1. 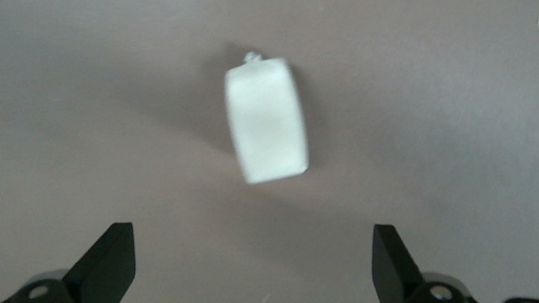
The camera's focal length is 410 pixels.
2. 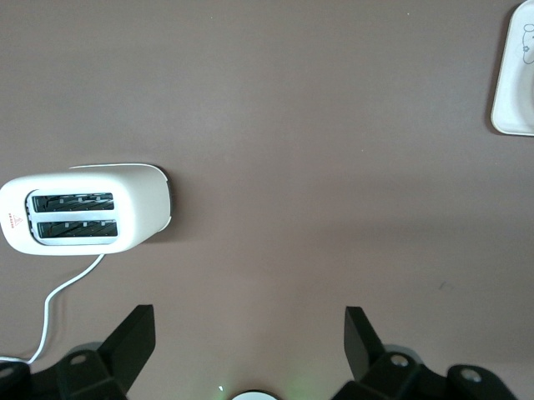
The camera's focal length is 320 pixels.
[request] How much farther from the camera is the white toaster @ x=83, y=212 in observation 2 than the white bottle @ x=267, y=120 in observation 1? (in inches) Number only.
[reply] 11.3
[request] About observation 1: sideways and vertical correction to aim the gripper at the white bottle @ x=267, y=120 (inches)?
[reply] right 0.2, up 1.7
